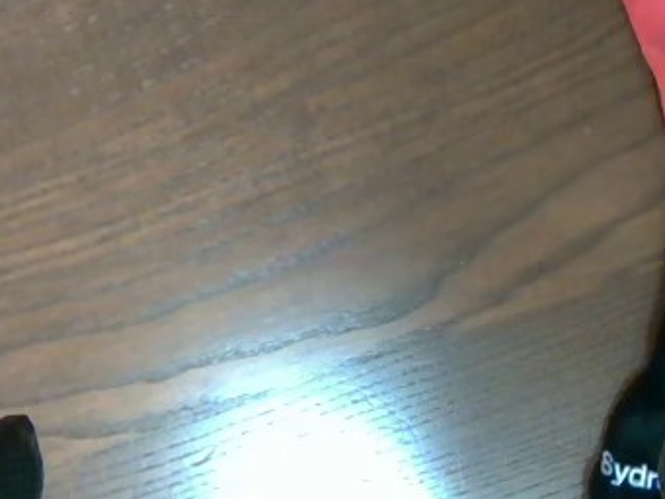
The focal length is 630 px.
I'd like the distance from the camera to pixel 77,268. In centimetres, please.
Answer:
around 25.8 centimetres
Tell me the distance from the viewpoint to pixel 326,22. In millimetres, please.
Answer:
around 238 millimetres
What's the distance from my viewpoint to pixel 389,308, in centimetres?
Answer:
around 25.5 centimetres
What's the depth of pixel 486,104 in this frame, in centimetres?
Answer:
around 24.0 centimetres
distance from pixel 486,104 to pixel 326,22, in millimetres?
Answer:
around 68 millimetres
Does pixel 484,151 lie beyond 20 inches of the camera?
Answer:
no
